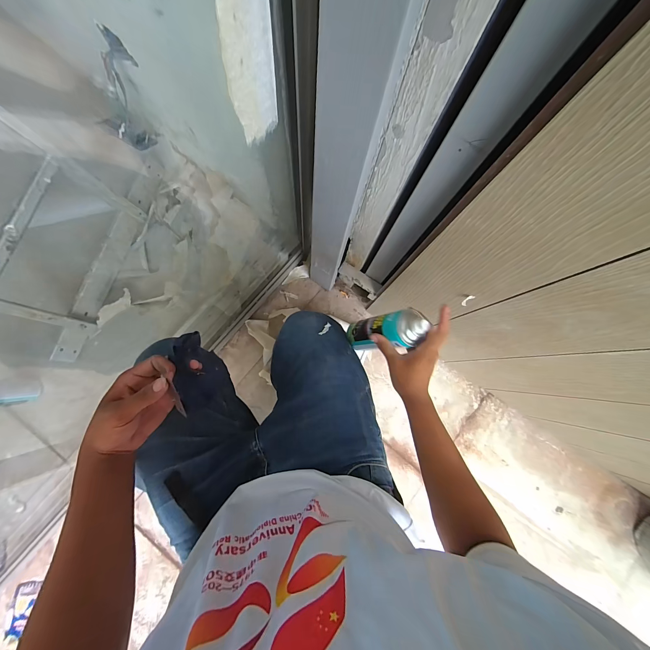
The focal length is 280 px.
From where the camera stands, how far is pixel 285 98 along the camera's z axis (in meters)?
0.378

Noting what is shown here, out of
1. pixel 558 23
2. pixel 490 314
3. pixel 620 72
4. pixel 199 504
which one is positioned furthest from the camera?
pixel 490 314

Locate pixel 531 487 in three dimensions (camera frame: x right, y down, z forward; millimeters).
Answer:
(611, 481, 828)

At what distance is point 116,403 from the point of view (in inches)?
13.29

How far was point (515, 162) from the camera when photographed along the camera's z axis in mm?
245

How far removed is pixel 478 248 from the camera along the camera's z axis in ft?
1.177

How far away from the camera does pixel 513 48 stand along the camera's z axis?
212mm

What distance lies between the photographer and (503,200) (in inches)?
11.04

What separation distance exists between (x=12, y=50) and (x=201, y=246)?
103.4 centimetres

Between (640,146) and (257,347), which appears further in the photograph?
(257,347)

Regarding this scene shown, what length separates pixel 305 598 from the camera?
0.223 metres

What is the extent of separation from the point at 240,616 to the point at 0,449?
3.196ft

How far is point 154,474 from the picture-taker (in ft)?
1.332

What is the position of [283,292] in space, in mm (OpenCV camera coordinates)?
(-128, -100, 862)

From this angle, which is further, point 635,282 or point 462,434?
point 462,434

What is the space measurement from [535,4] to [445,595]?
416mm

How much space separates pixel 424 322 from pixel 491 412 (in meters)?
0.587

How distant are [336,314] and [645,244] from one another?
2.230 feet

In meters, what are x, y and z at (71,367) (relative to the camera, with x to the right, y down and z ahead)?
(-0.673, 0.113, 0.744)

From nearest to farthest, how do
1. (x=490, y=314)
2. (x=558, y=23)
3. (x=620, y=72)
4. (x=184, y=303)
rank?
(x=620, y=72), (x=558, y=23), (x=490, y=314), (x=184, y=303)

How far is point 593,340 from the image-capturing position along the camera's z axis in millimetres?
380

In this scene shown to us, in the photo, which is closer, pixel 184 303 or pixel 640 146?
pixel 640 146

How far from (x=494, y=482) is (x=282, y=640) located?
85.2cm
